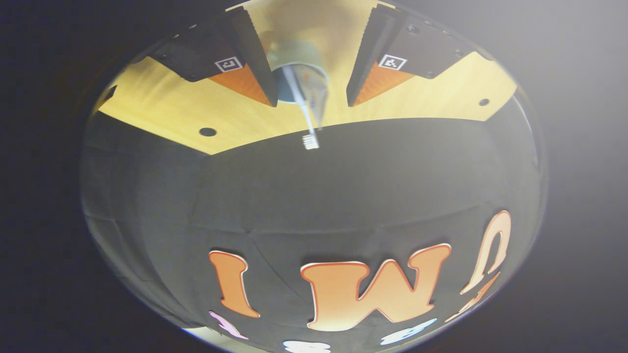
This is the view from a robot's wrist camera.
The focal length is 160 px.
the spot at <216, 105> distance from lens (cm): 32.0
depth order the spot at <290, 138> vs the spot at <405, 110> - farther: spot at <290, 138>
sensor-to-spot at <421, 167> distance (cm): 35.7
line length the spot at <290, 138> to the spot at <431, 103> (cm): 47.6
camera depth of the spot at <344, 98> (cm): 35.5
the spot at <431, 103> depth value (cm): 32.5
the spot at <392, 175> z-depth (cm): 37.3
